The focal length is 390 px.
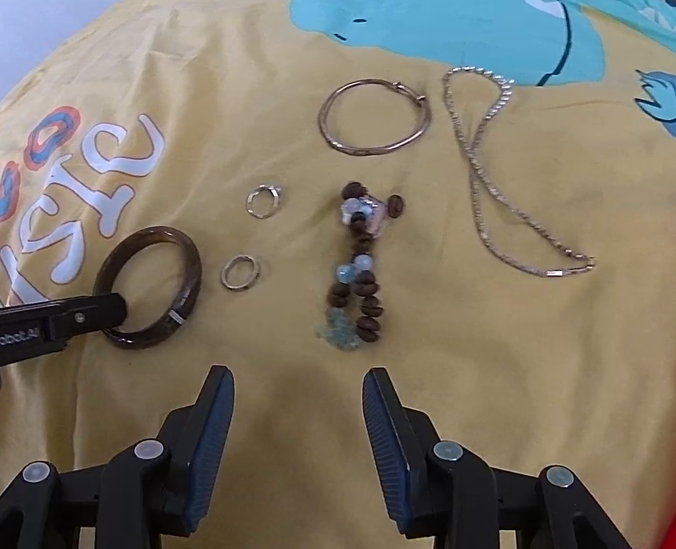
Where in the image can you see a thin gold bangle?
(371, 151)

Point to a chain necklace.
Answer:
(476, 164)

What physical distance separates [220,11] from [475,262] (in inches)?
15.41

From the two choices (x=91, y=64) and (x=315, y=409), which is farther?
(x=91, y=64)

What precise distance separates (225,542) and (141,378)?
9.2 centimetres

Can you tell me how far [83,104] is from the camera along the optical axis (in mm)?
308

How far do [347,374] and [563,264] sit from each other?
0.12 m

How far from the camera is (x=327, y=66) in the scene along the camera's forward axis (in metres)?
0.26

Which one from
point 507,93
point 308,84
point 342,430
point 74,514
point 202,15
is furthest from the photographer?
point 202,15

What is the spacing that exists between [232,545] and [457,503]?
11.8 cm

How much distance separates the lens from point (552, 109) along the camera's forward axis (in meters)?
0.21

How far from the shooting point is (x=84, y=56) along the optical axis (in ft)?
1.30

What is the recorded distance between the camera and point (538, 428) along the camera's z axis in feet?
0.45

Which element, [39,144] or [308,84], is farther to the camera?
[39,144]

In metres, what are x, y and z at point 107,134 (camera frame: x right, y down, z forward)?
(-0.191, -0.119, 0.268)

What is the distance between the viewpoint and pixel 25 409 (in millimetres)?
156

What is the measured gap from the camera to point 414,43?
0.857 feet

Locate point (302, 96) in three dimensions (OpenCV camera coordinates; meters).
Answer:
(-0.023, -0.126, 0.251)

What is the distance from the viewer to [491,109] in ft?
0.71
